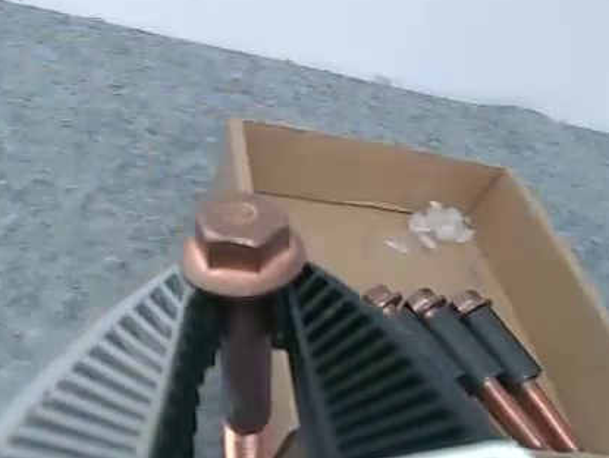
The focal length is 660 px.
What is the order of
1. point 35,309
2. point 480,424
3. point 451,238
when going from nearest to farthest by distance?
point 480,424
point 35,309
point 451,238

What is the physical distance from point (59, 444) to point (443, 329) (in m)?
0.183

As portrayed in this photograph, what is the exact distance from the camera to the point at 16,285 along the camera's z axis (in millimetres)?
215

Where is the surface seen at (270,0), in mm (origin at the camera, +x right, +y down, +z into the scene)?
(-20, -134, 381)

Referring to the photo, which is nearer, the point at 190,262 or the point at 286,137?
the point at 190,262

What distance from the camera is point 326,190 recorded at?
295mm

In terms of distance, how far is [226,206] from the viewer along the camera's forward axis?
0.112 meters

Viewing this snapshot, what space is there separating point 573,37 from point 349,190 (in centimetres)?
22.3

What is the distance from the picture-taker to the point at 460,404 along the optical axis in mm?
86

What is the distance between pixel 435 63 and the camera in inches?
16.70

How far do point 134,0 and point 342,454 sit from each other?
0.341 m

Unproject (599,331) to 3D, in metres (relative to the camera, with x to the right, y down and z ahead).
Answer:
(0.109, 0.038, 0.249)

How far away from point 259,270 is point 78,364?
31mm

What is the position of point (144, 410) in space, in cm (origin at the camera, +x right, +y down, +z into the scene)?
(-2.1, 2.4, 8.9)

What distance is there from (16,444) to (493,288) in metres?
0.237

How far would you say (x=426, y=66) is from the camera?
0.425 metres

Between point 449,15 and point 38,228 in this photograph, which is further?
point 449,15

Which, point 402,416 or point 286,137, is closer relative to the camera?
point 402,416

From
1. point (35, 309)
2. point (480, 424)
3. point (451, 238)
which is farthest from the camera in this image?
point (451, 238)

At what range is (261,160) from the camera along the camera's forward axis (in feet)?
0.913

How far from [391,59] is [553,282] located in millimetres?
202

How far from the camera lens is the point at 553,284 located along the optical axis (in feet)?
0.889

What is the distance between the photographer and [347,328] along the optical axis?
0.099 m
